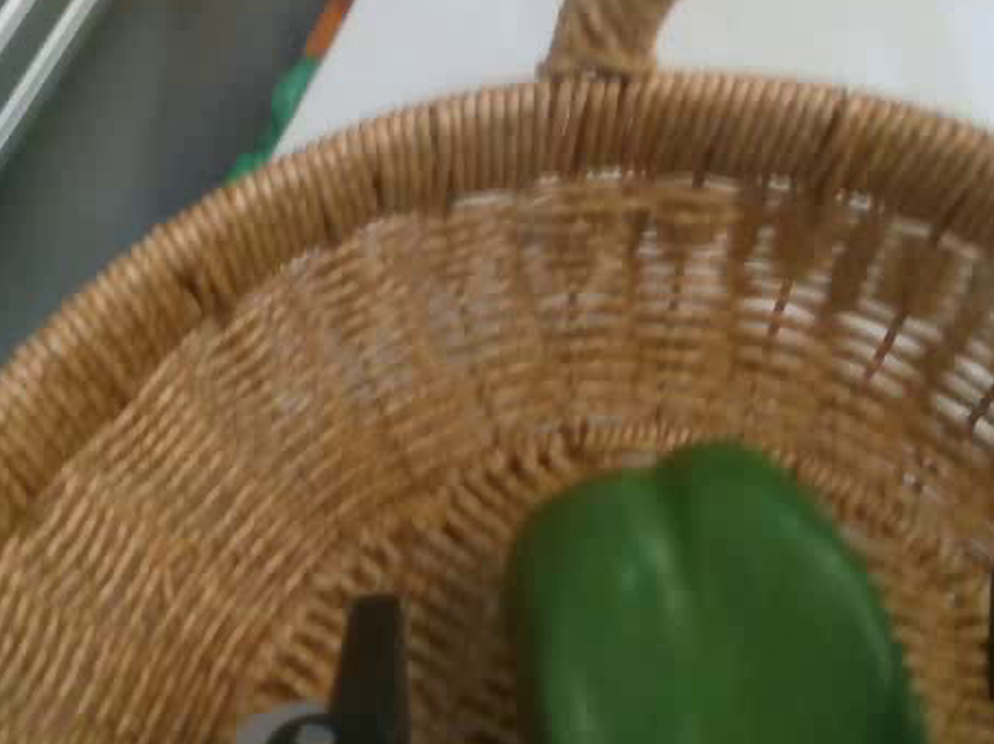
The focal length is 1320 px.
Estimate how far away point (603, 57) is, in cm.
26.0
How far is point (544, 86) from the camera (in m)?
0.267
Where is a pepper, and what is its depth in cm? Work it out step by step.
Location: (710, 640)
Edges: (519, 706), (887, 615)
Size in the image = √((887 - 519)² + (706 - 615)²) = 379 px
Real size ≈ 6.2 cm
Depth = focal length × real size / size in the image = 1320 × 6.2 / 379 = 21.6 cm
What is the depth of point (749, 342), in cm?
29.5
